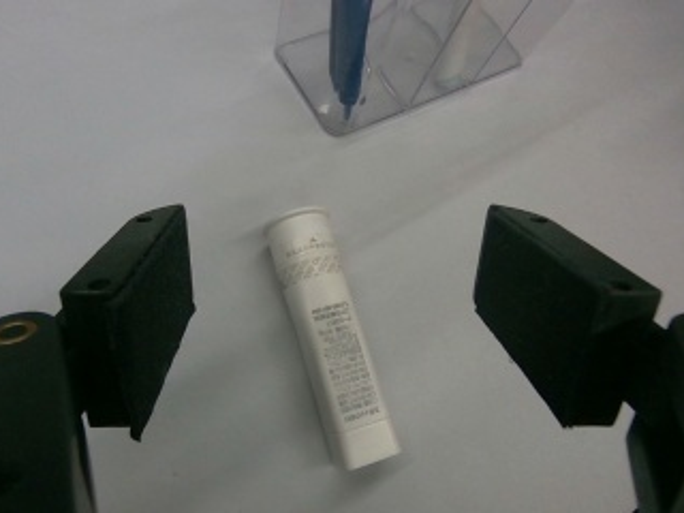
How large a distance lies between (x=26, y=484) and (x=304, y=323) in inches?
4.68

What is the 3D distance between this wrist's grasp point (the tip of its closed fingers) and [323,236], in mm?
63

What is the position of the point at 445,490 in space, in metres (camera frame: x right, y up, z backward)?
(0.037, -0.085, -0.171)

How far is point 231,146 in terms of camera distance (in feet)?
0.66

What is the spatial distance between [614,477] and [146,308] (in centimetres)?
19.3

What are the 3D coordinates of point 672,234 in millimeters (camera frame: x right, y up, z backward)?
(162, 11, -243)

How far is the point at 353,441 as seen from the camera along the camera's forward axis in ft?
0.49

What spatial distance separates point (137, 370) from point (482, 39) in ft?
0.64

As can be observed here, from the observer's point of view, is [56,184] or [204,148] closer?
[56,184]

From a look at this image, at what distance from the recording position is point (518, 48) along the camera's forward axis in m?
0.24

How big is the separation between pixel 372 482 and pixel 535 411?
0.239ft

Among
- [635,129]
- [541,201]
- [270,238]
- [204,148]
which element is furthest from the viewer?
[635,129]

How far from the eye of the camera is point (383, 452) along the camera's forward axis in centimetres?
15.2

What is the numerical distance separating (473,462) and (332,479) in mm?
54

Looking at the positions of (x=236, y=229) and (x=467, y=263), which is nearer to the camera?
(x=236, y=229)

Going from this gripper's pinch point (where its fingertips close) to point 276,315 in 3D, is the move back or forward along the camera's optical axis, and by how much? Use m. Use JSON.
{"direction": "forward", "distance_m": 0.072}

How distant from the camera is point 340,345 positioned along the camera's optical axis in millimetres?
159

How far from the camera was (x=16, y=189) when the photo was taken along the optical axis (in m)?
0.17

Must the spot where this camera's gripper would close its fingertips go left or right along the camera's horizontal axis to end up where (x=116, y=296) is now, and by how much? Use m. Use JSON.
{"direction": "left", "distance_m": 0.030}

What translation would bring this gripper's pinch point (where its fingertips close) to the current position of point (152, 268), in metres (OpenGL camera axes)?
(-0.030, -0.007, 0.025)

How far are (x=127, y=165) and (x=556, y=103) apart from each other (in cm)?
22.0

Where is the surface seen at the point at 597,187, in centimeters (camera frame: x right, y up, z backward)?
(12.7, 3.5, -24.3)

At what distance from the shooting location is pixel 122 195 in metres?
0.18

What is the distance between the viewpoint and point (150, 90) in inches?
7.94

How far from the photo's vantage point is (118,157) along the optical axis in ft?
0.61

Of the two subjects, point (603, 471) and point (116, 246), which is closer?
point (116, 246)

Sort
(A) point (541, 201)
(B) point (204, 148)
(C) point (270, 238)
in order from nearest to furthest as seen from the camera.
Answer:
1. (C) point (270, 238)
2. (B) point (204, 148)
3. (A) point (541, 201)
